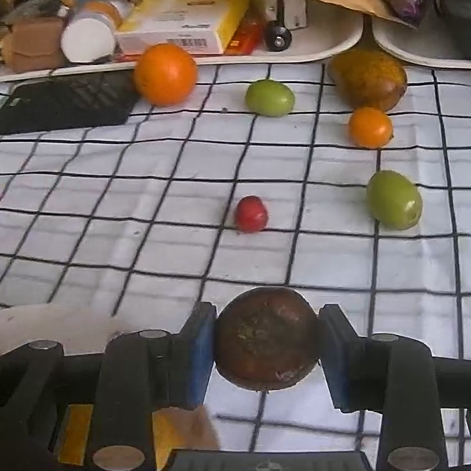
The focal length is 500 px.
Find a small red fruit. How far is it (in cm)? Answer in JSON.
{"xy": [249, 216], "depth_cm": 29.1}
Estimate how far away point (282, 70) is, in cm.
42.2
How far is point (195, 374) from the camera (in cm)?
10.3
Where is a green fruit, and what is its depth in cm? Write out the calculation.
Pixel: (394, 201)
Opposite edges: (367, 187), (421, 214)
Apparent size = √((421 - 367)² + (214 - 187)²) = 60 px
Actual size ≈ 3.5 cm
Distance from the camera = focal length · actual size / apparent size = 500 · 3.5 / 60 = 29.2 cm
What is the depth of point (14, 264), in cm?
30.3
